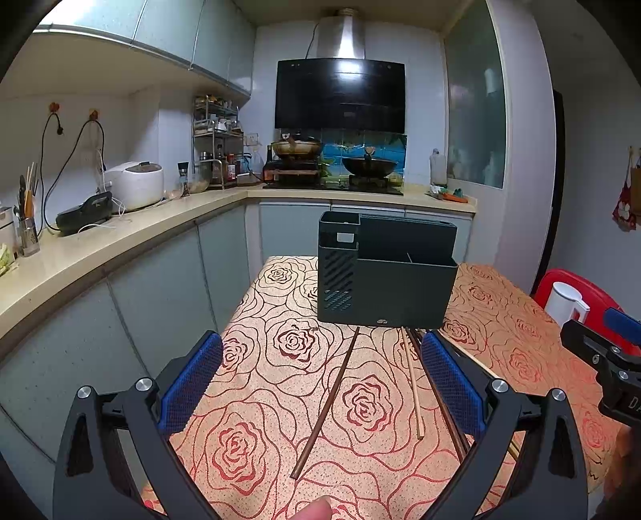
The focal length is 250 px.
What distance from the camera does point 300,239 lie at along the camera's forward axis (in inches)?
49.49

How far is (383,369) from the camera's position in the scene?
294mm

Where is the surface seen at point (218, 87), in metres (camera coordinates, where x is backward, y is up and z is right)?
(-1.095, 1.059, -0.601)

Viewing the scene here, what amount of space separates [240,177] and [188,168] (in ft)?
1.10

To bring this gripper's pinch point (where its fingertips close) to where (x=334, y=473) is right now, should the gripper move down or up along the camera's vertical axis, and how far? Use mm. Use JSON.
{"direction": "down", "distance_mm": 154}

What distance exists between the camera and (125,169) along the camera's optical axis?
0.71m

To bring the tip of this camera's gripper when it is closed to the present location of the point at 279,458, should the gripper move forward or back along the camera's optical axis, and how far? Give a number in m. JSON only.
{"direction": "forward", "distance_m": 0.047}

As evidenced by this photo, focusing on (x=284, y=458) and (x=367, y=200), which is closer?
(x=284, y=458)

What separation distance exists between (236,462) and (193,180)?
57.06 inches

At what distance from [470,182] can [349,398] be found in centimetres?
132.0

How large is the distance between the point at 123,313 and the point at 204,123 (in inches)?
46.07

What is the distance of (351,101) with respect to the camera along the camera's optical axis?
1302 mm

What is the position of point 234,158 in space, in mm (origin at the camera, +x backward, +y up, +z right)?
(-1446, 707, -561)

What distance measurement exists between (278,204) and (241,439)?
3.672 feet

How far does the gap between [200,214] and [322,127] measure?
3.366ft

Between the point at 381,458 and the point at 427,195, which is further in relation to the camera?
the point at 427,195

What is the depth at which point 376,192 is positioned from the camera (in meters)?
1.20

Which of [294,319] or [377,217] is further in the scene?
[294,319]

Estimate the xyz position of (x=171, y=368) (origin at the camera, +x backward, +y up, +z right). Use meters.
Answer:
(-0.075, -0.039, -0.056)

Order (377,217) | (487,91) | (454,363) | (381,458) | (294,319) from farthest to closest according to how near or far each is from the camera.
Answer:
1. (487,91)
2. (294,319)
3. (377,217)
4. (381,458)
5. (454,363)

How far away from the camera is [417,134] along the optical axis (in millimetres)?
1431

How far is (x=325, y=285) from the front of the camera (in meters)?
0.36

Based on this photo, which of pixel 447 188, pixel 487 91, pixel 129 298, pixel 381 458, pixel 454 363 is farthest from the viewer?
pixel 447 188

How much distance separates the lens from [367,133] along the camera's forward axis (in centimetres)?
148.3

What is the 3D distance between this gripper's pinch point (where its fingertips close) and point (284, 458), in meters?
0.16

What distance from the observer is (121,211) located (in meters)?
0.78

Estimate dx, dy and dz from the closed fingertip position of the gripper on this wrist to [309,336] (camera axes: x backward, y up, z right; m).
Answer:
(-0.227, -0.070, -0.015)
